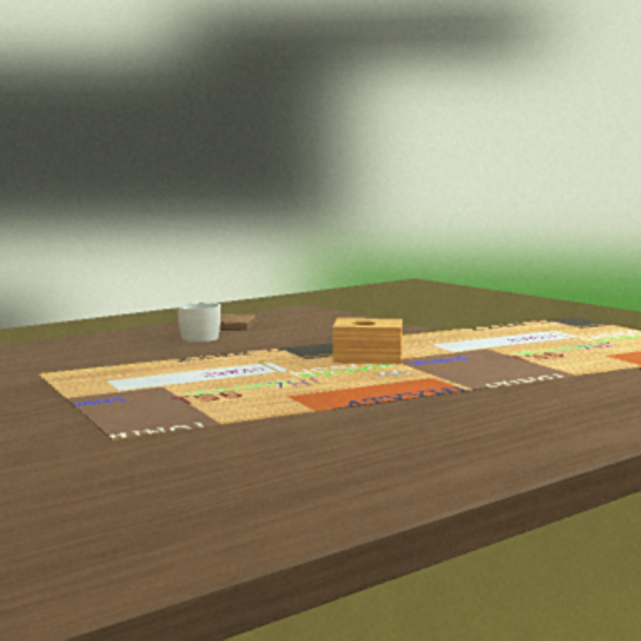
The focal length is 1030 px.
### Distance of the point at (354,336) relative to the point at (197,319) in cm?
18.7

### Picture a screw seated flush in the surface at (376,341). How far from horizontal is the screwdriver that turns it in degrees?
0

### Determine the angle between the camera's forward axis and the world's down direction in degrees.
80

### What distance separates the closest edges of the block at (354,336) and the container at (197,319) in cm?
14.0

